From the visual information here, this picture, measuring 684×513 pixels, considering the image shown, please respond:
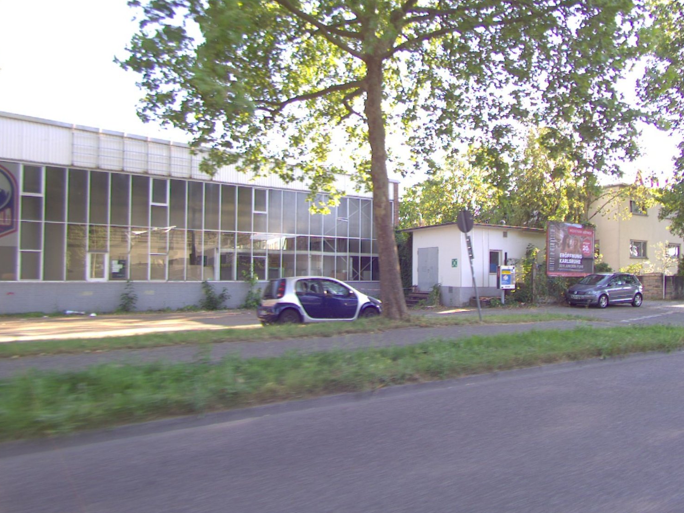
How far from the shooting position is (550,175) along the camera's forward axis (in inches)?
1262

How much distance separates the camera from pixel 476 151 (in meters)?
13.0

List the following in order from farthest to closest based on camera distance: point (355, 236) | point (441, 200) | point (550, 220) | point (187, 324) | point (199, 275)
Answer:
point (441, 200), point (355, 236), point (199, 275), point (550, 220), point (187, 324)

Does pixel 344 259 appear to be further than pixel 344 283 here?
Yes

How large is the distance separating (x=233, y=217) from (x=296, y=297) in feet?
43.5

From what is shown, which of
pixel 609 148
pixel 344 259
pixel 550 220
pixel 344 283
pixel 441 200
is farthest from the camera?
pixel 441 200

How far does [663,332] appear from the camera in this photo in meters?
8.98

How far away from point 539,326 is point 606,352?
1143 mm

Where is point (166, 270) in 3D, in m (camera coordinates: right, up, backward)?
(-8.61, -0.64, -22.98)

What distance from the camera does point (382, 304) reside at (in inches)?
437

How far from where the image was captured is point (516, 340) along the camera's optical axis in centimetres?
718

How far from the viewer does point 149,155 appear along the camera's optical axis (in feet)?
73.9

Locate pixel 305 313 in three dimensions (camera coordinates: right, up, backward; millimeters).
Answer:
(-784, -1190, -9917)

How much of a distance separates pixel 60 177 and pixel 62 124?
2.26m

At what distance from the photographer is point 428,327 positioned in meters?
7.55

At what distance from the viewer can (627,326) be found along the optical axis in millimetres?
8896

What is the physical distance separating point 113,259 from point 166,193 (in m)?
3.88

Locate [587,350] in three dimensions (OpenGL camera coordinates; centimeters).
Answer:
(432, -159, -767)

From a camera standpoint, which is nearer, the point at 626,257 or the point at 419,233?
the point at 419,233

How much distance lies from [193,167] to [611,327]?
2052 centimetres

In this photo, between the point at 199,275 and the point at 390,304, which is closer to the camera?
the point at 390,304

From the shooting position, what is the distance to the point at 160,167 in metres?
22.9

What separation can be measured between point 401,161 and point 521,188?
21.0m
